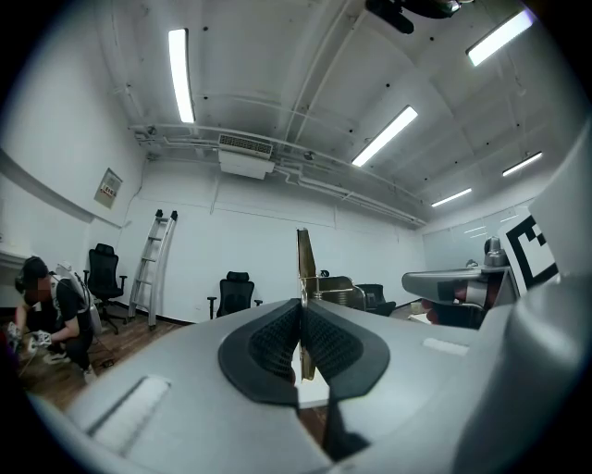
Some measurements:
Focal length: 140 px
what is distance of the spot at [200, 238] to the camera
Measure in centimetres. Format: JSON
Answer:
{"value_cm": 653}
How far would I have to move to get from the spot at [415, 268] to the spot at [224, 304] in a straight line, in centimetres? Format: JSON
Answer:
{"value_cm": 1683}
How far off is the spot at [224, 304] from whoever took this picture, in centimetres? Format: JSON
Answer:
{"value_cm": 521}
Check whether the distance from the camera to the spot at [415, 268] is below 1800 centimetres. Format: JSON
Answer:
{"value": true}
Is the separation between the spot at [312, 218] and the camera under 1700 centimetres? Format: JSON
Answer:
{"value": true}
